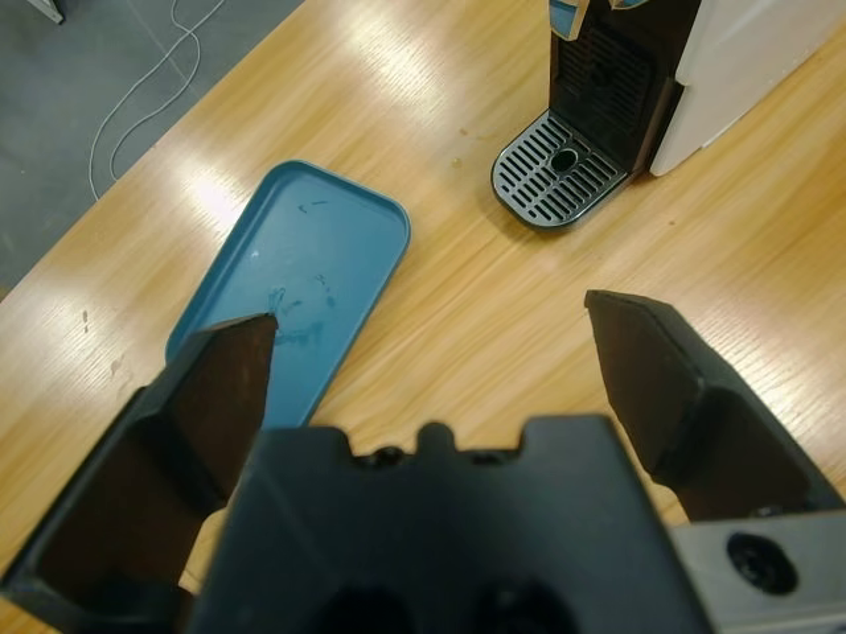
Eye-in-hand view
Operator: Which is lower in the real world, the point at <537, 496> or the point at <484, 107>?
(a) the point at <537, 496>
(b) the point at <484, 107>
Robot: (b)
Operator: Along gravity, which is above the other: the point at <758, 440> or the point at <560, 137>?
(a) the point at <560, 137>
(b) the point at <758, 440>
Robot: (b)
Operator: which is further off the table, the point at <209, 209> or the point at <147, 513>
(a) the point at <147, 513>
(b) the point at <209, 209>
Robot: (a)
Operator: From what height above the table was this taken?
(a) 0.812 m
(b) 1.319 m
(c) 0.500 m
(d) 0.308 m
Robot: (d)
